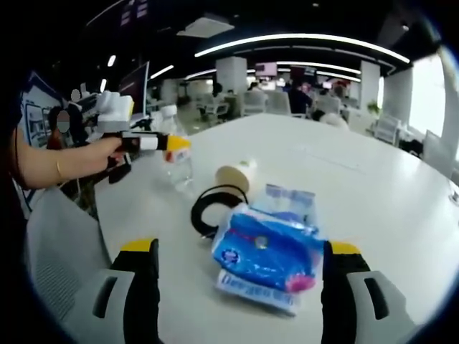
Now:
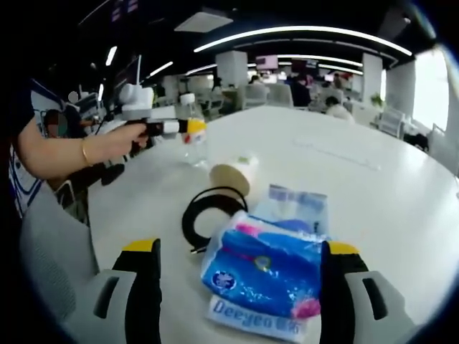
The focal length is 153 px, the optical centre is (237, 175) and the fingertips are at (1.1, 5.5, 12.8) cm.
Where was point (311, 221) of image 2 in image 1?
[301, 214]
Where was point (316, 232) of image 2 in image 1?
[305, 222]
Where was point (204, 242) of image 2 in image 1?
[212, 230]
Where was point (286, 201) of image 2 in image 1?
[280, 198]
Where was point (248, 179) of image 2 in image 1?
[248, 179]
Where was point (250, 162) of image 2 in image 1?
[250, 165]
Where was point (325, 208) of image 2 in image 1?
[314, 204]
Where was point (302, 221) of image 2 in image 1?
[294, 214]
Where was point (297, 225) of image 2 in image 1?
[290, 216]
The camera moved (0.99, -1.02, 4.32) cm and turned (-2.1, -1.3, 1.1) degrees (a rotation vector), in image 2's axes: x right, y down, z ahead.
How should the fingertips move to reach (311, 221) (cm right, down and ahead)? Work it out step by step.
Same point in image 1: (301, 214)
Lens distortion: too large to triangulate
Estimated depth ≈ 19.3 cm
Right of the camera ≈ 10.6 cm
Down from the camera ≈ 6.7 cm
From the fingertips = (right, down, depth) - fingertips = (10.6, 6.7, 19.3) - (1.1, 5.5, 12.8) = (9.5, 1.2, 6.5) cm
Between the fingers? no
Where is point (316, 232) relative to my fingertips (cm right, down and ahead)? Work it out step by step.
Same point in image 1: (305, 222)
Lens distortion: too large to triangulate
Estimated depth ≈ 17.8 cm
Right of the camera ≈ 10.8 cm
Down from the camera ≈ 7.9 cm
From the fingertips = (right, down, depth) - fingertips = (10.8, 7.9, 17.8) - (1.1, 5.5, 12.8) = (9.7, 2.4, 5.0) cm
Between the fingers? no
